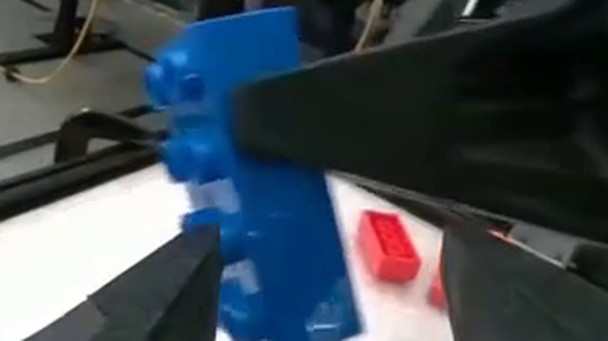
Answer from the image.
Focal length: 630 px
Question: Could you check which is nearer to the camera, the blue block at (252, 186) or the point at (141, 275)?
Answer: point at (141, 275)

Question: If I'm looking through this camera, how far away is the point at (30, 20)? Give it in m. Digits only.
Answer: 3.241

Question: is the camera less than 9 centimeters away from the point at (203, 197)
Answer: No.

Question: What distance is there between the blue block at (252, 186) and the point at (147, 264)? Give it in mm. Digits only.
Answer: 33

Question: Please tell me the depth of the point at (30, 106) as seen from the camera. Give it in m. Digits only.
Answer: 2.422

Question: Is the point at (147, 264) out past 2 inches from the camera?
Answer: Yes.

